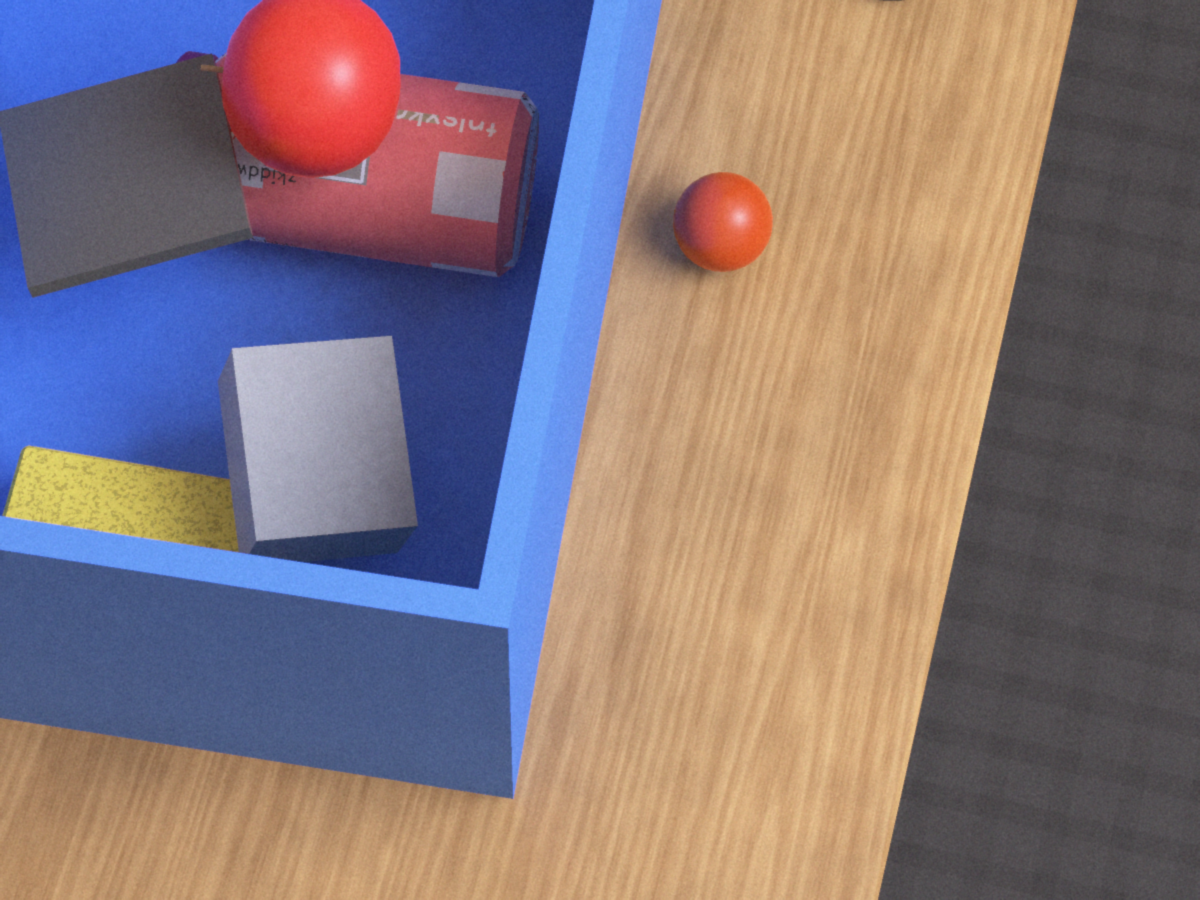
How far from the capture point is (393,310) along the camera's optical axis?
58.54 inches

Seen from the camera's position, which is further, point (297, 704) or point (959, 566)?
point (959, 566)

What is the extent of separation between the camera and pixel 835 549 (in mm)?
1442

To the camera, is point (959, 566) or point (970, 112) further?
point (959, 566)

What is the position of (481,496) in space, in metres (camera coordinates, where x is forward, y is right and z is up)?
(1.448, -0.049, -0.019)

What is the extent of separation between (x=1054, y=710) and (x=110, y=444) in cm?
106.3

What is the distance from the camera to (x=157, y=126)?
142.7 cm

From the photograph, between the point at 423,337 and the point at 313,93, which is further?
the point at 423,337

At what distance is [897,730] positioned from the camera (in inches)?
55.34

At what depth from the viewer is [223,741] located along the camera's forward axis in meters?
1.386

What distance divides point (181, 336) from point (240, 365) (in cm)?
12.3

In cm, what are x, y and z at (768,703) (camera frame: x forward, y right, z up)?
(141.0, 6.9, -10.3)

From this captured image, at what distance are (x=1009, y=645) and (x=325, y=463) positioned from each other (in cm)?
110.7

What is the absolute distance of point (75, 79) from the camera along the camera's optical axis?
5.044 ft

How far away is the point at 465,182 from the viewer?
4.696 ft

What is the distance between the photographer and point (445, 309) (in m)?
1.487

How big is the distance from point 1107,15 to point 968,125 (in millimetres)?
1125
